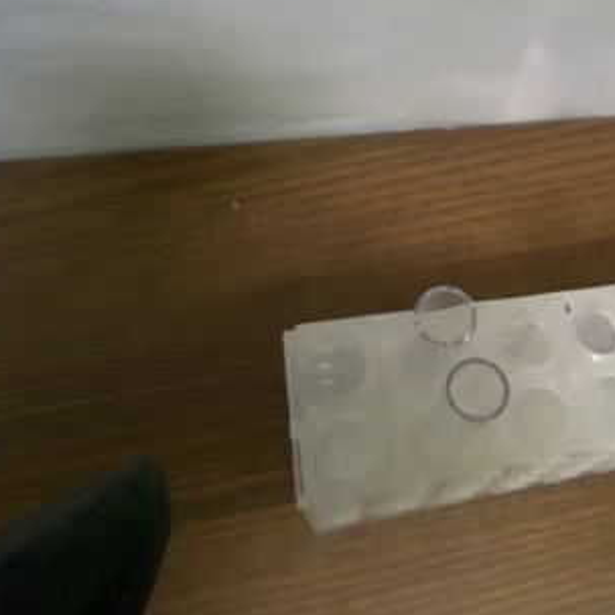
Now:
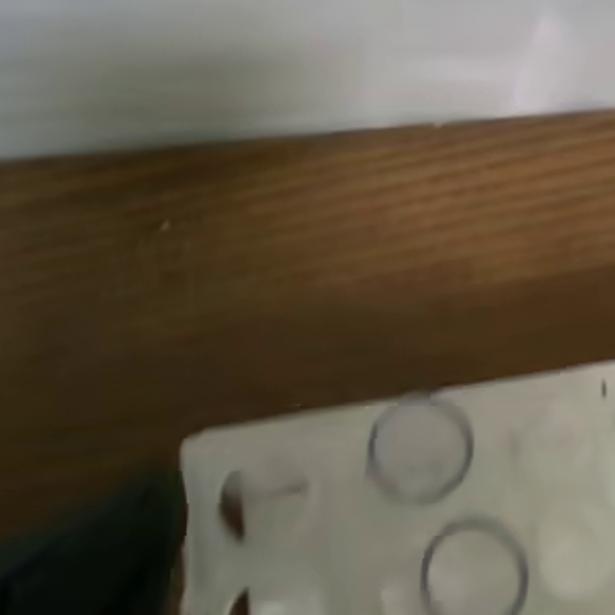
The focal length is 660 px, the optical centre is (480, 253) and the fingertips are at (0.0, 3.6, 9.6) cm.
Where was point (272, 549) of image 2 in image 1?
[345, 397]
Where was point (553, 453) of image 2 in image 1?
[530, 346]
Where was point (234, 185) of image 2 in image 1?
[290, 174]
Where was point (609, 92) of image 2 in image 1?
[589, 104]
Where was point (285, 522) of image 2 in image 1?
[353, 381]
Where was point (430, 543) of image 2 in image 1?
[452, 369]
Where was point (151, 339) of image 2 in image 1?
[230, 290]
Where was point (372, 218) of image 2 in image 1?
[397, 201]
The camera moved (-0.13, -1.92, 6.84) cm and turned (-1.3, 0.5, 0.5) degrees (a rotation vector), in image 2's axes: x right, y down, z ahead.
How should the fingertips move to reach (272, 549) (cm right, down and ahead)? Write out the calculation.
In image 1: (345, 397)
Lens distortion: small
Corrected for the turn = (345, 397) rotated by (1.3, -0.5, -0.5) degrees = (341, 383)
Parallax in y = 383 − 549 = -166 px
Pixels from centre = 383 − 253 = 130 px
Depth = (focal length × move down − pixels from centre × move ahead) ÷ parallax = (660 × (-1.92) − 130 × 6.84) ÷ (-166) = (-1267.2 − 889.2) ÷ (-166) = -2156.4 ÷ (-166) = 13.0 cm
Right of the camera = (x − centre x) × depth ÷ focal length = (272 − 480) × 13.0 ÷ 660 = -4.1 cm
Down from the camera = (y − centre y) × depth ÷ focal length = (549 − 253) × 13.0 ÷ 660 = 5.8 cm
From the fingertips = (right, down, depth) − fingertips = (-4.1, 5.8, 13.0) − (0.0, 3.6, 9.6) = (-4.1, 2.2, 3.4) cm
Between the fingers? no
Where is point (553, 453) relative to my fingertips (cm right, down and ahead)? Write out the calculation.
In image 1: (530, 346)
Lens distortion: small
Corrected for the turn = (530, 346) rotated by (1.3, -0.5, -0.5) degrees = (525, 330)
Parallax in y = 330 − 453 = -123 px
Pixels from centre = 330 − 253 = 77 px
Depth = (focal length × move down − pixels from centre × move ahead) ÷ parallax = (660 × (-1.92) − 77 × 6.84) ÷ (-123) = (-1267.2 − 526.68) ÷ (-123) = -1793.88 ÷ (-123) = 14.6 cm
Right of the camera = (x − centre x) × depth ÷ focal length = (553 − 480) × 14.6 ÷ 660 = 1.6 cm
Down from the camera = (y − centre y) × depth ÷ focal length = (453 − 253) × 14.6 ÷ 660 = 4.4 cm
From the fingertips = (right, down, depth) − fingertips = (1.6, 4.4, 14.6) − (0.0, 3.6, 9.6) = (1.6, 0.8, 5.0) cm
Between the fingers? no
